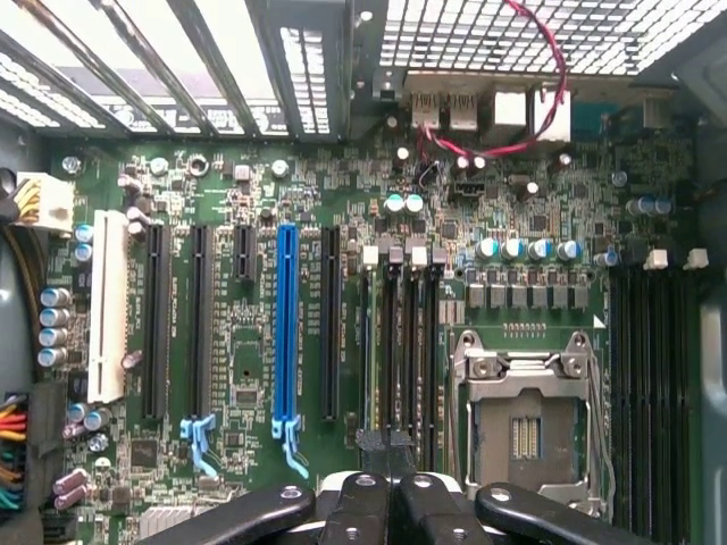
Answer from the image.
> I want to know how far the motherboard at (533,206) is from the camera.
22 cm
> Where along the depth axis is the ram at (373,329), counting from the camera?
20 cm
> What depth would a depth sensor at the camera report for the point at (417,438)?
21 cm
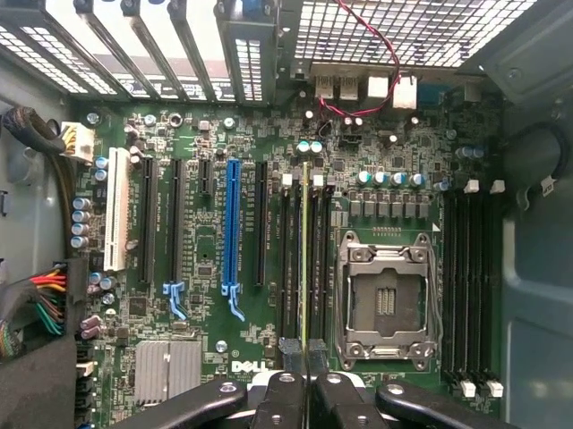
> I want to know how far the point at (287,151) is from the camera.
27 cm
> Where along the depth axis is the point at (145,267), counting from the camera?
25 cm
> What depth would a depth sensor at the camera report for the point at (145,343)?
25 cm
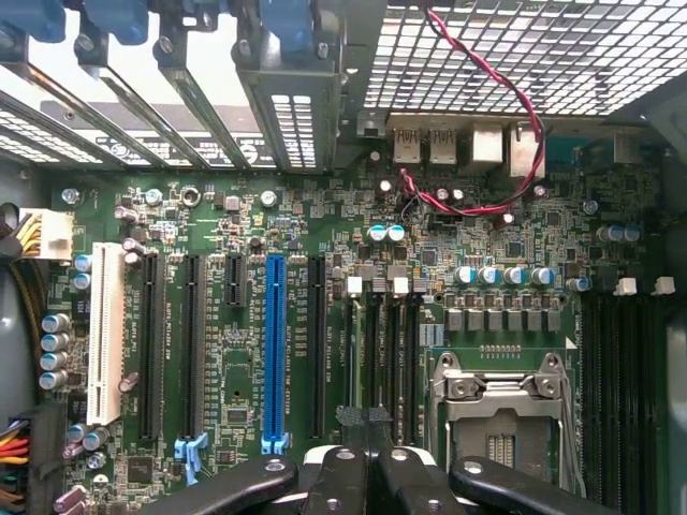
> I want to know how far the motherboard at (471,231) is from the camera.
22 cm
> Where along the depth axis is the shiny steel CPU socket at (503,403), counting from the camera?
21 cm
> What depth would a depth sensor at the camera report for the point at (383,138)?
21 cm
